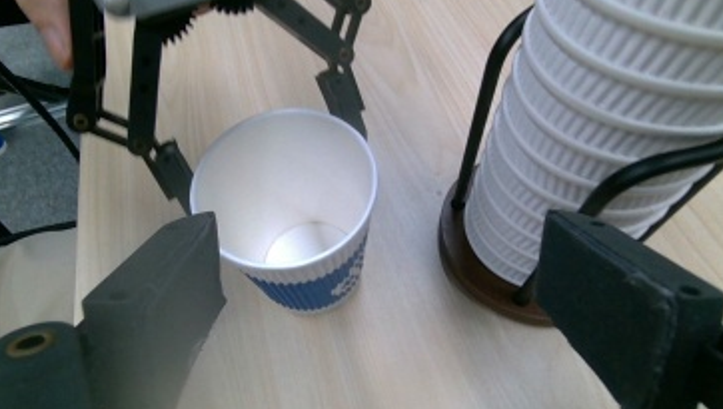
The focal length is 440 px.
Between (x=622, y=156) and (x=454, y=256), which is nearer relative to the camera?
(x=622, y=156)

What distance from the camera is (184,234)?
0.085m

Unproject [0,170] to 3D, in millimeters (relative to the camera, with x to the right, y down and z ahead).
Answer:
(-980, -93, 1124)

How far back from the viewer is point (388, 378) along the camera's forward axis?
0.222 m

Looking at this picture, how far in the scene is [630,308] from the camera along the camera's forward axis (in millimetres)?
73

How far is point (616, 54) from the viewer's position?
0.120m

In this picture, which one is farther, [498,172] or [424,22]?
[424,22]

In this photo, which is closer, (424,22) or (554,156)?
(554,156)

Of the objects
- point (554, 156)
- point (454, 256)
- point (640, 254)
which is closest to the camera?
point (640, 254)

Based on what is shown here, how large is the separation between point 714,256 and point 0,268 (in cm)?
50.4

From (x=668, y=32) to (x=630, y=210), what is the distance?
0.242 ft

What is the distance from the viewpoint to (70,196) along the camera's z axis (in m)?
1.068

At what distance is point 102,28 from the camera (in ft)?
0.513

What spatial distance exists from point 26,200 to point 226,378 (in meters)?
1.162

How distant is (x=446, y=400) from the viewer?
0.216m

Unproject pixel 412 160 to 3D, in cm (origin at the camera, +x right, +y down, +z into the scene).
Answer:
(3.4, -3.0, 29.5)

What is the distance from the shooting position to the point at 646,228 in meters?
0.183

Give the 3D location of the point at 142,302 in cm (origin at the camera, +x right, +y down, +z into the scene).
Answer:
(-3.3, 1.5, 6.4)

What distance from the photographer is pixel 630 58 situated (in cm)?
11.8

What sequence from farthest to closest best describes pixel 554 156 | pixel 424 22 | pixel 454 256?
pixel 424 22 → pixel 454 256 → pixel 554 156

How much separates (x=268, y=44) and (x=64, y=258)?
0.817 feet

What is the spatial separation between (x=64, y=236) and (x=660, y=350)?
1.397ft

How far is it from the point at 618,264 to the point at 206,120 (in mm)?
306
